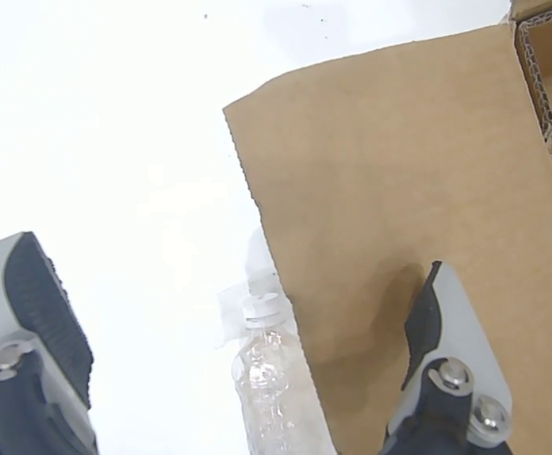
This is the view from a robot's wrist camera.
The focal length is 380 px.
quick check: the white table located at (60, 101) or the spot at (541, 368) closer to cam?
spot at (541, 368)

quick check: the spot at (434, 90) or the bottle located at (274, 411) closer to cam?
spot at (434, 90)

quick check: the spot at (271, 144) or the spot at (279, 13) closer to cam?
spot at (271, 144)

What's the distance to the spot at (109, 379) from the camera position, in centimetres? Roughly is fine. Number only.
33

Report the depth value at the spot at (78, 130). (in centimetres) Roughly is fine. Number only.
32

